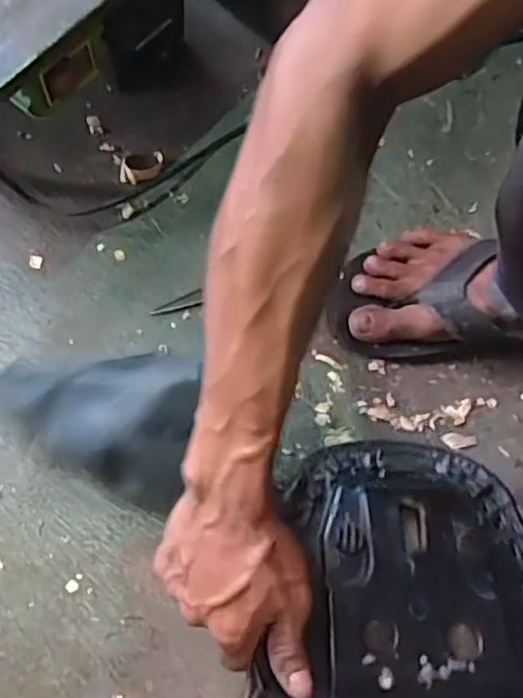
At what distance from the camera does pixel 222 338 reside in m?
0.35

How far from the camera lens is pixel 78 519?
515 millimetres

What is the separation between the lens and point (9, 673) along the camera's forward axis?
471mm

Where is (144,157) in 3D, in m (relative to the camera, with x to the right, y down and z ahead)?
(-0.124, -0.193, 0.627)

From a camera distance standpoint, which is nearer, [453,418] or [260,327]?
[260,327]

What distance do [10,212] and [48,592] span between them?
0.36 metres

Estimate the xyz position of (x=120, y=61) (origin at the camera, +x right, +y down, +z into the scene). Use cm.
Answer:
(-14.4, -28.2, 60.7)

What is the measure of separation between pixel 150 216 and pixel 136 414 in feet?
0.70

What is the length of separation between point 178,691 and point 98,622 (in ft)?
0.27

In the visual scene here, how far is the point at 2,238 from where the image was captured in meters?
0.58

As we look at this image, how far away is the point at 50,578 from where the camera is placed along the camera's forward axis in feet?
1.63

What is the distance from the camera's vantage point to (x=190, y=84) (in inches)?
25.82

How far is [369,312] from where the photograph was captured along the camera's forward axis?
583 millimetres

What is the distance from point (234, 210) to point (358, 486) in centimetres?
25.8

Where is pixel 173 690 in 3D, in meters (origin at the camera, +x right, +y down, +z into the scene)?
(-0.074, 0.273, 0.489)

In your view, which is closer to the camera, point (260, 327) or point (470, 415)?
point (260, 327)

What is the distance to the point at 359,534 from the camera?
1.588 ft

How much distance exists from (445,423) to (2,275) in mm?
428

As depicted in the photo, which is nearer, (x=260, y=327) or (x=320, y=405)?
(x=260, y=327)

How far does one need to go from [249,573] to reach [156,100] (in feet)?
1.59

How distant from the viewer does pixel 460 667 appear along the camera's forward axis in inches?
17.69
